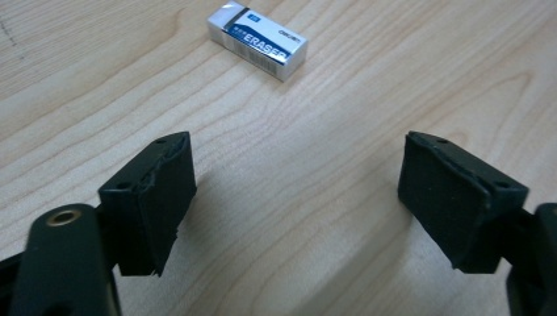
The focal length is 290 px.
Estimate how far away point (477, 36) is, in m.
0.134
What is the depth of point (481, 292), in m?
0.089
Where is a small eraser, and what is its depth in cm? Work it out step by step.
Pixel: (260, 40)
Edges: (244, 58), (267, 19)
Apparent span = sqrt((267 - 244)^2 + (58 - 19)^2) = 45 px
Physical span ≈ 1.9 cm
Distance from the camera = focal length * physical span / apparent span = 290 * 1.9 / 45 = 12.2 cm
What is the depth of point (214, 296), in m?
0.087
